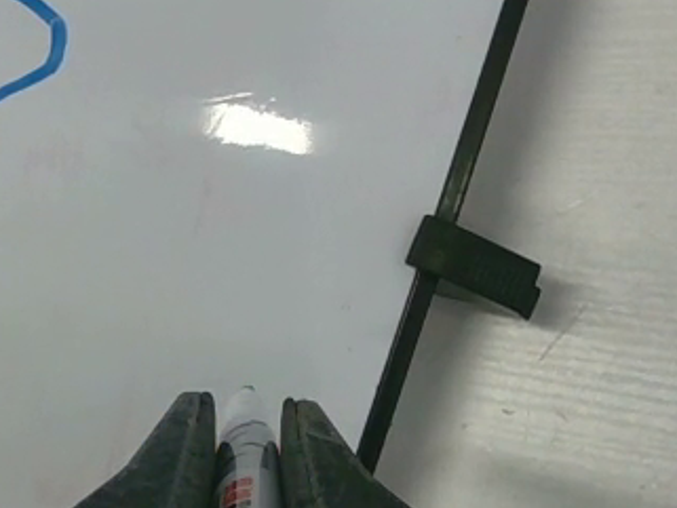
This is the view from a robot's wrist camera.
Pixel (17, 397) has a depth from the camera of 0.210 m.
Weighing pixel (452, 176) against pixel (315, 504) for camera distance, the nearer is pixel (315, 504).
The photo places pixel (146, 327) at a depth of 0.217 m.
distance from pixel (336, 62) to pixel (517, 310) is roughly 0.079 m
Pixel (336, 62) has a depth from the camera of 0.242 m.
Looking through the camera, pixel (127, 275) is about 0.219 m away.
